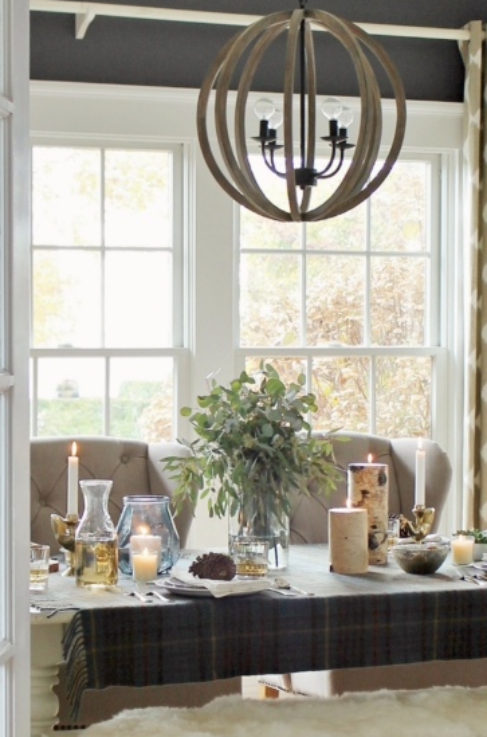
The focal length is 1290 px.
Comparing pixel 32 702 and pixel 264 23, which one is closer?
pixel 32 702

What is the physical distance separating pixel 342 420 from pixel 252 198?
2215mm

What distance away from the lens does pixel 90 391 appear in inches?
204

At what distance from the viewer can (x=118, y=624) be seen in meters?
2.69

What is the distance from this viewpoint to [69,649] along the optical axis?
2662 mm

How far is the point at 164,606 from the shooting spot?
2.71m

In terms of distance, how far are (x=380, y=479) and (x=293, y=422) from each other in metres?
0.29

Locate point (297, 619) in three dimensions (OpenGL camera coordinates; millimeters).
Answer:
(116, -544, -2773)

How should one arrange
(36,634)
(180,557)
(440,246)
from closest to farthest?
(36,634), (180,557), (440,246)

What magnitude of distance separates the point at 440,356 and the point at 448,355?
35 mm

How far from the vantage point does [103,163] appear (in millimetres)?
5179

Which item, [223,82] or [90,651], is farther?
[223,82]

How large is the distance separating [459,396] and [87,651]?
316 centimetres

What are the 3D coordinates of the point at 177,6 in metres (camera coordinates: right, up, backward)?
(-0.26, 1.42, -5.10)

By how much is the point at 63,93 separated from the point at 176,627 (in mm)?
2864

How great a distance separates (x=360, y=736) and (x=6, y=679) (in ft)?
3.51

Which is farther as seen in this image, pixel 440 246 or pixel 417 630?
pixel 440 246

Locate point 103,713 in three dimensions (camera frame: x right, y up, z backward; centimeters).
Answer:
(-34, -83, -305)

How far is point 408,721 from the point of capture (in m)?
2.67

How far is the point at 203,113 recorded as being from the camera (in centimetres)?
335

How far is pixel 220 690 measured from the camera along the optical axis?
328 centimetres

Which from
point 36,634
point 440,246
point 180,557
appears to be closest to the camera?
point 36,634

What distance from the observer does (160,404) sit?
17.2 feet
